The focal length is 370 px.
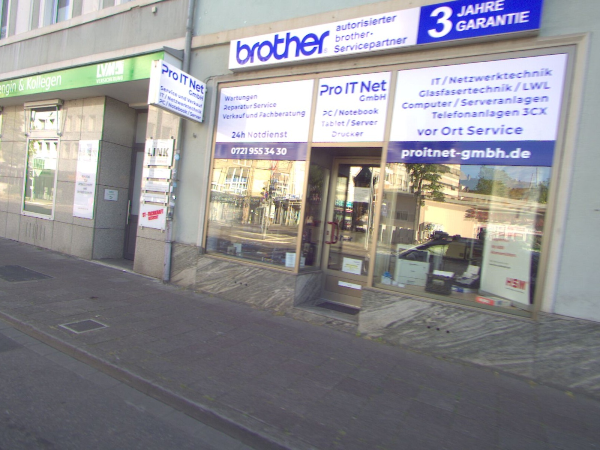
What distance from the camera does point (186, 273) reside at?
6084 millimetres

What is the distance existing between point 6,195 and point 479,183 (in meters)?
13.2

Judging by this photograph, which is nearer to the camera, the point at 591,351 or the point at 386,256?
the point at 591,351

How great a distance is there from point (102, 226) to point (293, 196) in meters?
4.27

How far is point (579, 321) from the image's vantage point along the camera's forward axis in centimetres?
370

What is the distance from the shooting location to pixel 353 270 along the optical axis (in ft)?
18.7

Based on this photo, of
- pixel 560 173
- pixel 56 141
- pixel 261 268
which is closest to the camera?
pixel 560 173

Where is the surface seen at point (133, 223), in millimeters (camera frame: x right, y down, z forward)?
(-3635, -27, 7891)

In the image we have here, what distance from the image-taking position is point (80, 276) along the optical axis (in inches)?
236

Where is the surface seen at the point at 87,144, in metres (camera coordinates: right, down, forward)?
(-4.43, -1.62, 7.53)

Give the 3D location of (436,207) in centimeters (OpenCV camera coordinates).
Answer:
(580, -70, 1611)

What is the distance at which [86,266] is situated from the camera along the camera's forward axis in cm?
693

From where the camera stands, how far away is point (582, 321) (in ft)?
12.0

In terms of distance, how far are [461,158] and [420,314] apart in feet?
5.83

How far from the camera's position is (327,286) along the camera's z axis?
584 centimetres

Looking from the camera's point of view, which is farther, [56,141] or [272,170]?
[56,141]

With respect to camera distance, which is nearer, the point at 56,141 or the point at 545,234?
the point at 545,234

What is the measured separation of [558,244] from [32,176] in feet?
34.1

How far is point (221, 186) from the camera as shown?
6.29 metres

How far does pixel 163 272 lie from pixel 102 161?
9.19 ft

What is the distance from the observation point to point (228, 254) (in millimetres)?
6056

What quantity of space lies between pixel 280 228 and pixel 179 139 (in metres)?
2.53

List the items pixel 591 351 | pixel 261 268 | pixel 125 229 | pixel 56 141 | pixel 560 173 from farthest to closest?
pixel 56 141 > pixel 125 229 > pixel 261 268 > pixel 560 173 > pixel 591 351
